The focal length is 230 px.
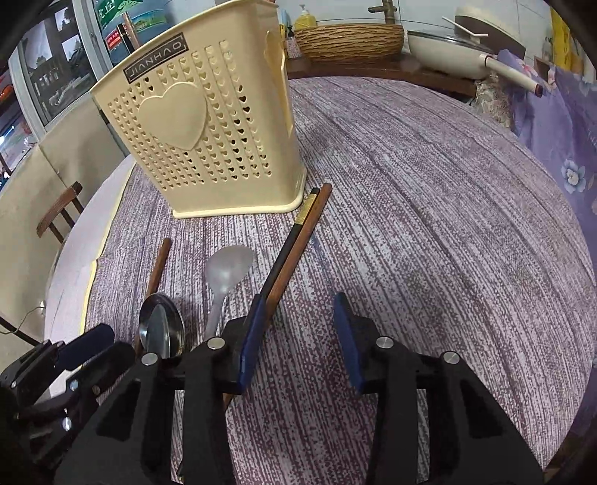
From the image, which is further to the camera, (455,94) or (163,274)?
(455,94)

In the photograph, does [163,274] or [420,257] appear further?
[163,274]

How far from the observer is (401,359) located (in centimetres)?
6.5

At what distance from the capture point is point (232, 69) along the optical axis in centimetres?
9.2

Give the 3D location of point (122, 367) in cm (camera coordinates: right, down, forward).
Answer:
(-10.3, 7.4, 8.9)

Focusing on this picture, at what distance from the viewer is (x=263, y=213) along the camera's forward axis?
0.606ft

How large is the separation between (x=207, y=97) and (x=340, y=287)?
13.8 centimetres

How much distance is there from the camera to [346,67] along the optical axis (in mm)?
511

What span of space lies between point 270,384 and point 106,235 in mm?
276

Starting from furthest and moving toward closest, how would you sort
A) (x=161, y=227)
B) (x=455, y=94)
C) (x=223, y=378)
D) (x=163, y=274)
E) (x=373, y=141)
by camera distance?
(x=455, y=94) > (x=373, y=141) > (x=161, y=227) > (x=163, y=274) > (x=223, y=378)

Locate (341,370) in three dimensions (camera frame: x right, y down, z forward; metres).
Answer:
(0.022, 0.068, 0.105)

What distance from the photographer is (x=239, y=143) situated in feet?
0.444

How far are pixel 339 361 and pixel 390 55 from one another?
2.660ft

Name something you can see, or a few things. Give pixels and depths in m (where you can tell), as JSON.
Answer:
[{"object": "woven basket", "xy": [347, 37]}, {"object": "cream perforated utensil holder", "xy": [208, 123], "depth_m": 0.122}, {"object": "translucent plastic spoon", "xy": [228, 272], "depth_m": 0.155}, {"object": "single brown chopstick", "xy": [158, 268], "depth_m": 0.166}, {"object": "white pan", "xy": [443, 48]}]

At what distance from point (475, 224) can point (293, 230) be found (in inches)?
5.63

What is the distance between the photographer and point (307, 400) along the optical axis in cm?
9.8

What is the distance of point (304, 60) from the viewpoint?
0.669 meters

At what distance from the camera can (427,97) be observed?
0.303 m
